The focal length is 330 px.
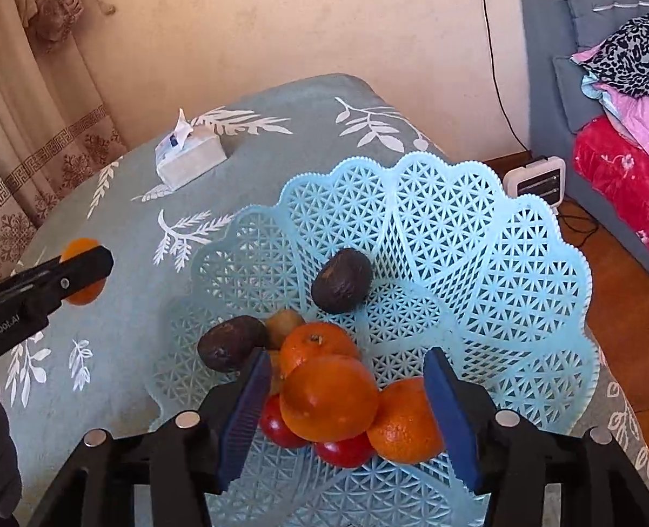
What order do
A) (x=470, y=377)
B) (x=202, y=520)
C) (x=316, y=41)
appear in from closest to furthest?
1. (x=202, y=520)
2. (x=470, y=377)
3. (x=316, y=41)

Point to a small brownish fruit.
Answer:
(283, 323)

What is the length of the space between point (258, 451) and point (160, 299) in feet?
0.60

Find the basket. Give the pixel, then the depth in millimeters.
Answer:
(456,242), 181 millimeters

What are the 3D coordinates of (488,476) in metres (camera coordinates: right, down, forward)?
(0.036, 0.048, 0.057)

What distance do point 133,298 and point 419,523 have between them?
304 millimetres

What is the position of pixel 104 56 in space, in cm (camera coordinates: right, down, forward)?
(-83.8, -77.4, 85.9)

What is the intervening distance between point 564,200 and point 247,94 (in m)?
1.37

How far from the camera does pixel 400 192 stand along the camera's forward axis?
0.20m

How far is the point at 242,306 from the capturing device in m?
0.21

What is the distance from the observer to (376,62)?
1.07 meters

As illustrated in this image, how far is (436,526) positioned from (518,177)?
1226 mm

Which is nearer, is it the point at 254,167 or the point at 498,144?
the point at 254,167

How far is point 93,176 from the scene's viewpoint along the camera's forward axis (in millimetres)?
590

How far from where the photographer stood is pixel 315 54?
1.03m

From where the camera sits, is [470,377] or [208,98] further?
[208,98]

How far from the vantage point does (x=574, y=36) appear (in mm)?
835

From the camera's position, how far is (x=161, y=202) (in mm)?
409

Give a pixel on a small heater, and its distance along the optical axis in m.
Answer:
(535, 180), 1.043 m

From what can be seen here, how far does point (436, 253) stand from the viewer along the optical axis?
0.19m
